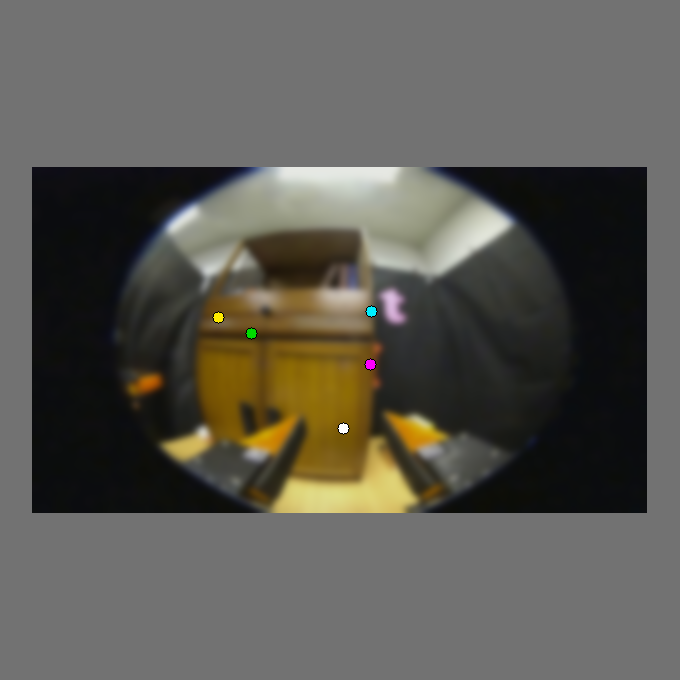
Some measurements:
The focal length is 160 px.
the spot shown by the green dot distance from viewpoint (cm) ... 37
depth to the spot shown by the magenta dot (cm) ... 37
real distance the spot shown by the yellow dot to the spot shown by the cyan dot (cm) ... 48
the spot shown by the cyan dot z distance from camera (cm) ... 40
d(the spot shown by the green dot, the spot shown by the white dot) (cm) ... 38
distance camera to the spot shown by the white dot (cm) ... 35
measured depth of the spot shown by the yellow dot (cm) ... 38
